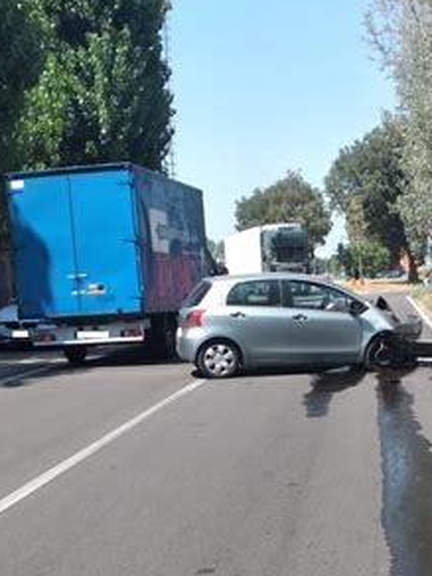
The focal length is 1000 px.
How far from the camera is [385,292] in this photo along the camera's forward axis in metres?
54.5

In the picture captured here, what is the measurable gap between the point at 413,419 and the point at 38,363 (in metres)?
11.1

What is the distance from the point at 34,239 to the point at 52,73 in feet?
51.5

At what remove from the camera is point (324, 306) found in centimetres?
1509

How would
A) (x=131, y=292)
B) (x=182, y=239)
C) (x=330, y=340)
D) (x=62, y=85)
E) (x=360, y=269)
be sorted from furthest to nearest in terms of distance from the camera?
(x=360, y=269)
(x=62, y=85)
(x=182, y=239)
(x=131, y=292)
(x=330, y=340)

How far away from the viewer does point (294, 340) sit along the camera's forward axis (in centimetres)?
1508

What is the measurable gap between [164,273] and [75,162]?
15.2 metres

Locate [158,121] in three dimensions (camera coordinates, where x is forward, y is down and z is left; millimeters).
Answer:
(35786, -5659, 1914)

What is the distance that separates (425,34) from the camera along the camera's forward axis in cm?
1964

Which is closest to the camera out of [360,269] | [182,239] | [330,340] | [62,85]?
[330,340]

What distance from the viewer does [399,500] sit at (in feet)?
23.5

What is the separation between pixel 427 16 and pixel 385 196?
4328cm

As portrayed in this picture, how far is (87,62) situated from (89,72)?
30cm

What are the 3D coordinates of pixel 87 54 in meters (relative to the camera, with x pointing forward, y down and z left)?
(33.01, -7.22, 3.95)

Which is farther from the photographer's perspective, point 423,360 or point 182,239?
point 182,239

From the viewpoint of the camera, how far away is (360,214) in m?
68.1

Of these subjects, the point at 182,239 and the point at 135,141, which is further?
the point at 135,141

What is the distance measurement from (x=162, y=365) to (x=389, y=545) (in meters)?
12.5

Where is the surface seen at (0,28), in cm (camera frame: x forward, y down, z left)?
(2548, -612, 508)

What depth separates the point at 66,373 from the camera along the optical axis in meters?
17.8

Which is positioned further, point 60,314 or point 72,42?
point 72,42

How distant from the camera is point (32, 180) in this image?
18.1m

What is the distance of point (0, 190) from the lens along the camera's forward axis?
27.2 m
